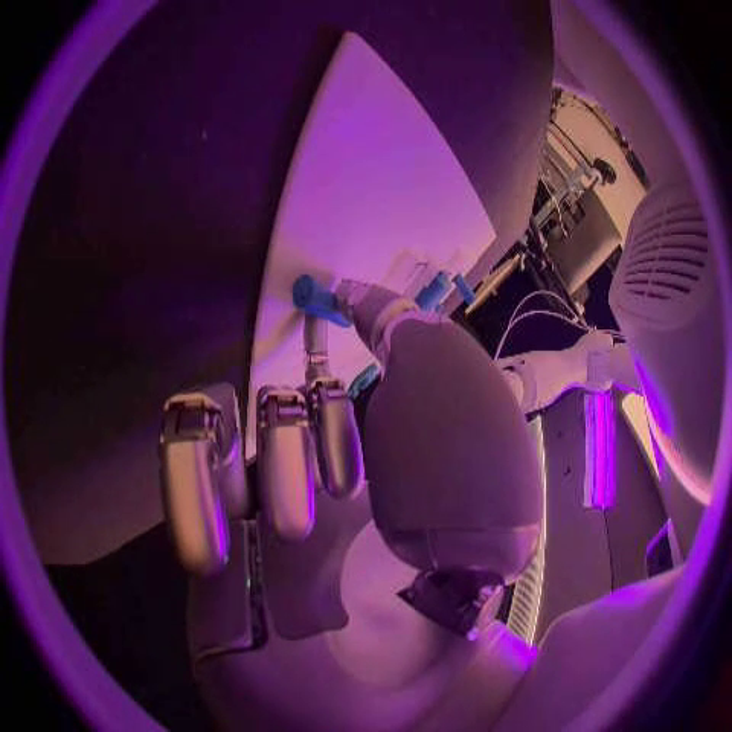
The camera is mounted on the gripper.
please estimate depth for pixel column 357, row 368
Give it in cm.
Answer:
It's roughly 33.3 cm from the lens.
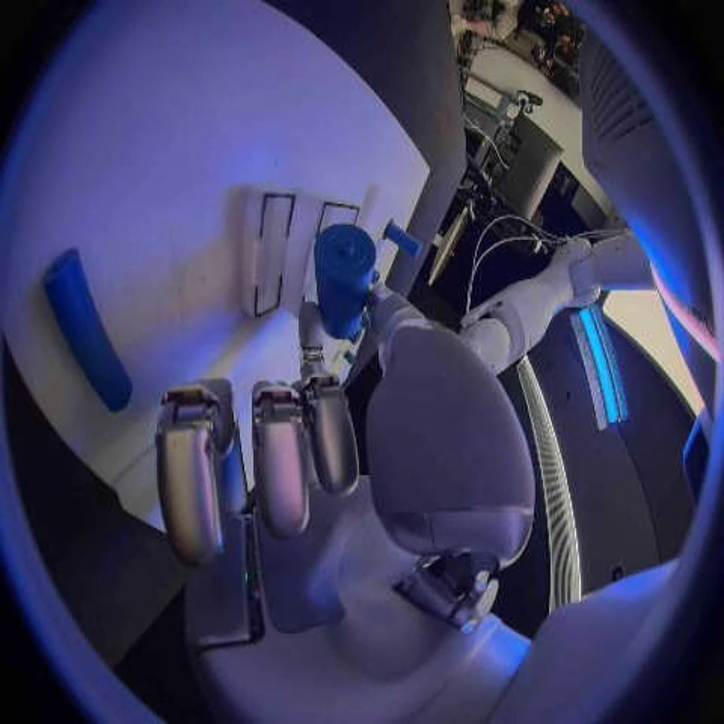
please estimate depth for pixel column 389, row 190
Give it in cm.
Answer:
It's roughly 18.3 cm from the lens.
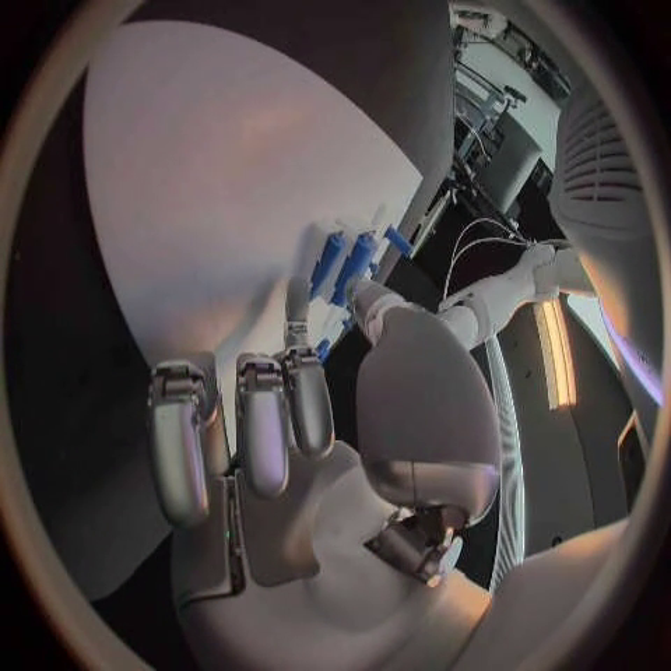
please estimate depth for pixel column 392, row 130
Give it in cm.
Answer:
It's roughly 11.7 cm from the lens.
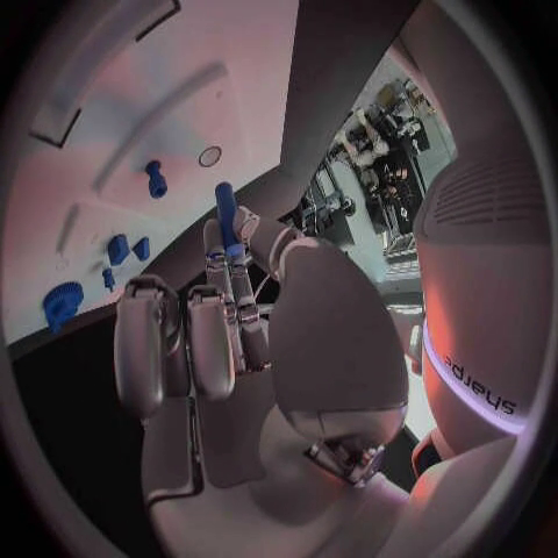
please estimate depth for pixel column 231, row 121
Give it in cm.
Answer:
It's roughly 10.2 cm from the lens.
